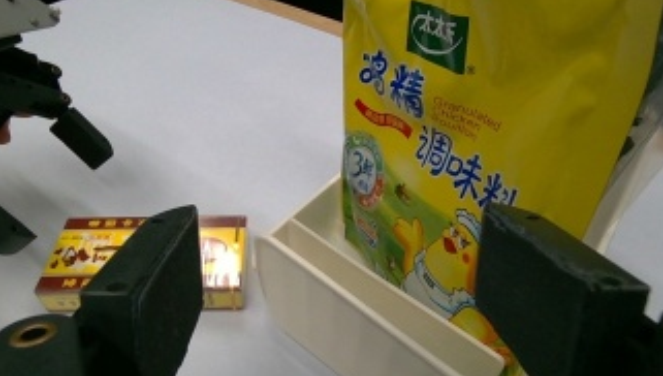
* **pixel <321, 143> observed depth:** 400 millimeters
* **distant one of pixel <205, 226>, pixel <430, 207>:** pixel <205, 226>
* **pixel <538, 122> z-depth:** 139 millimeters
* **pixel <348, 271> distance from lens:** 233 millimeters
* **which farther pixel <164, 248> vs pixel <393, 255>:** pixel <393, 255>
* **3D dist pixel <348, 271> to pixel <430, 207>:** 61 millimeters
